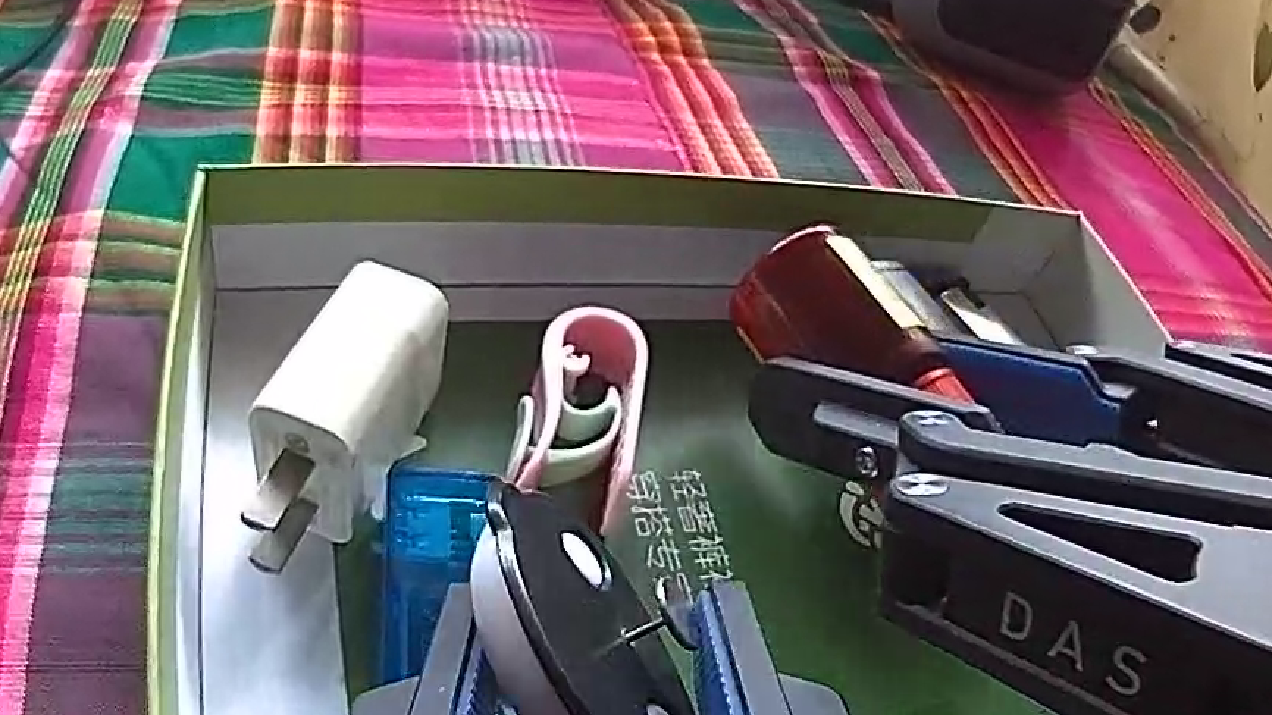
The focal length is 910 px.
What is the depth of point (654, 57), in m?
0.315
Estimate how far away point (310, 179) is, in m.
0.180
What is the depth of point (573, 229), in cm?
20.4
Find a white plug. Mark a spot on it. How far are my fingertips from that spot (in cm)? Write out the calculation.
Where the fingertips would meet: at (585, 613), depth ≈ 13.1 cm
White plug: at (341, 408), depth ≈ 14.0 cm
Ahead = object depth − fingertip depth = 14.0 − 13.1 = 0.9 cm
Right of the fingertips ≈ -3.9 cm
Down from the fingertips ≈ -3.0 cm
Straight-line distance = √(ahead² + right² + down²) = √(0.9² + (-3.9)² + (-3.0)²) = 5.0 cm
